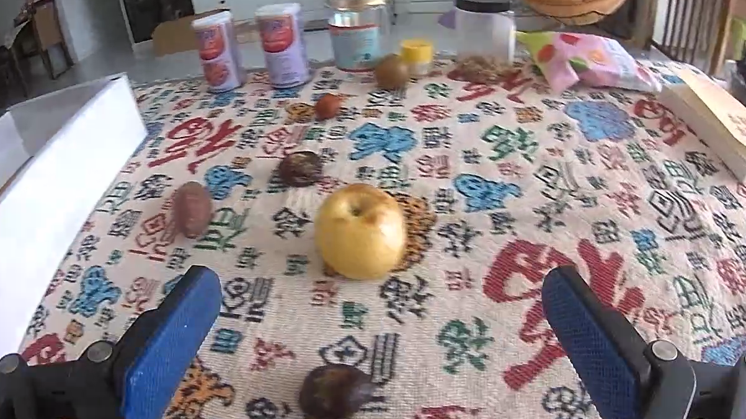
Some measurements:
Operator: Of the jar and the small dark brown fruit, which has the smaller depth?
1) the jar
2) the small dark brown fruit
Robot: 2)
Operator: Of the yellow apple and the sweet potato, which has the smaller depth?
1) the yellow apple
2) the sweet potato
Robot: 1)
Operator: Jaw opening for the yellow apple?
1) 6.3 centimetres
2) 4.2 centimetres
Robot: 1)
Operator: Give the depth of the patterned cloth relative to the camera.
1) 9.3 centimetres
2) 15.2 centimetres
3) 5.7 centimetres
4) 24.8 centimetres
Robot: 4)
